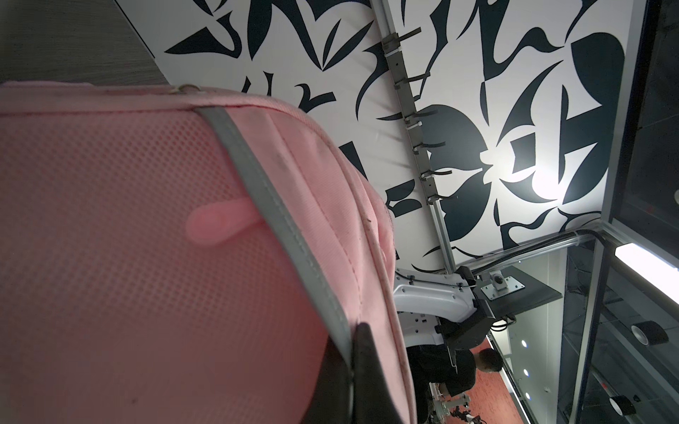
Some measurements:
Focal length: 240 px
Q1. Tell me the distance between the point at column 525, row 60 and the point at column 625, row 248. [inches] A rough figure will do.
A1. Best guess: 22 inches.

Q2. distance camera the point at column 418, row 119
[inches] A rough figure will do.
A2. About 22 inches.

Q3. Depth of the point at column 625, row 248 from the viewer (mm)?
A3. Roughly 640 millimetres from the viewpoint.

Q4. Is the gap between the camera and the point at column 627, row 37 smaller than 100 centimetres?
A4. Yes

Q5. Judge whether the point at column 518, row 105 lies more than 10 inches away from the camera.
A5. Yes

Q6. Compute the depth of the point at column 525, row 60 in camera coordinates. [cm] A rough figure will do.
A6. The point at column 525, row 60 sits about 53 centimetres away.

